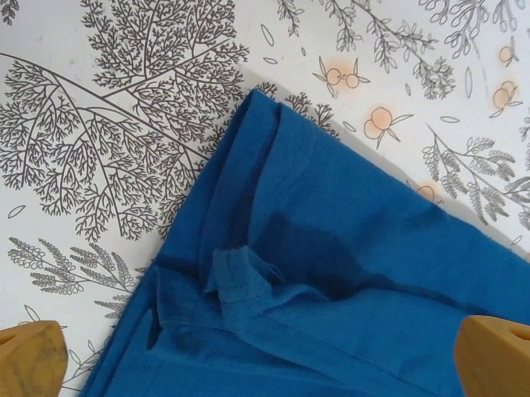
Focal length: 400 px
- Which way must you shift to be aligned with the blue cloth at (306, 294): left or right?
- right
- How far does the arm still need to advance before the fingertips are even with the blue cloth at (306, 294)? Round it.
- 0.05 meters
